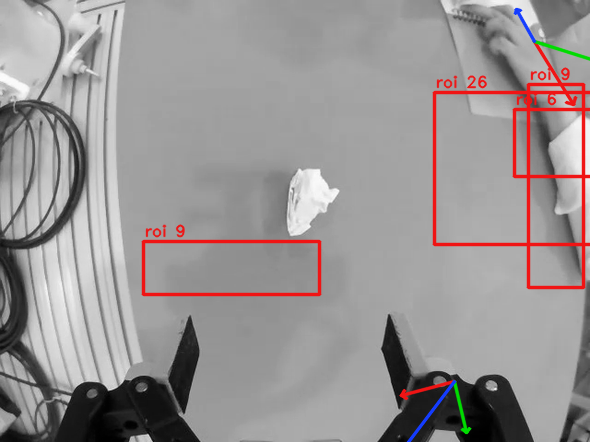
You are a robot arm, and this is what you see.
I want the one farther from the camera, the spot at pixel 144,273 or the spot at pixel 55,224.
the spot at pixel 55,224
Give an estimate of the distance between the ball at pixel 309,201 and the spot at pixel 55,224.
around 14.1 inches
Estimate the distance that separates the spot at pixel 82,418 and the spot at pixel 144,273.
around 8.8 inches
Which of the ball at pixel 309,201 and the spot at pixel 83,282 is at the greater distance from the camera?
the spot at pixel 83,282
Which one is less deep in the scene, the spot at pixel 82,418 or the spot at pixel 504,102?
the spot at pixel 82,418
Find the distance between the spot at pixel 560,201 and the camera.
around 13.5 inches
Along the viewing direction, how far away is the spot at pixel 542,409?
around 14.2 inches
